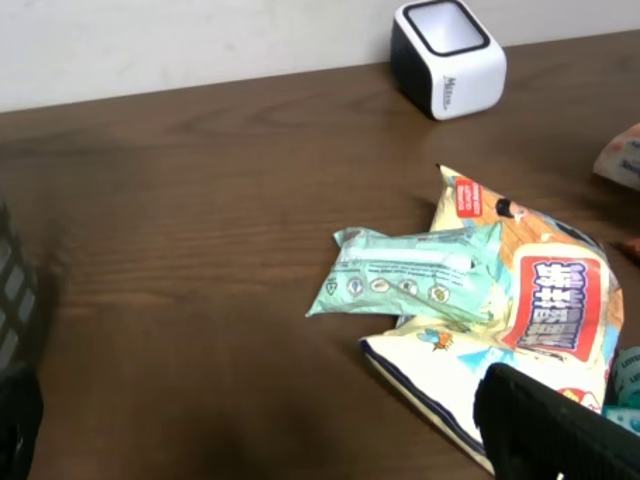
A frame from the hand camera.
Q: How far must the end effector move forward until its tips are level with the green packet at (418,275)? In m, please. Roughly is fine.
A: 0.17 m
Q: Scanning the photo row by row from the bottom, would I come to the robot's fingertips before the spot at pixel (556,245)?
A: yes
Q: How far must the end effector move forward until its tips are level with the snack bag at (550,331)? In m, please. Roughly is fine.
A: 0.14 m
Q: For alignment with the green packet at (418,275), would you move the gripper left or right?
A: right
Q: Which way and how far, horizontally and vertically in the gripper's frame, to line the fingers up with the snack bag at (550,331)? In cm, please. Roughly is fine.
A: right 17 cm; down 9 cm
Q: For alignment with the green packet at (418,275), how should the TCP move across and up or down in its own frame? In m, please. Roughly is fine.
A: right 0.10 m; down 0.08 m
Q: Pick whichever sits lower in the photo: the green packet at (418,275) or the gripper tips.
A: the gripper tips
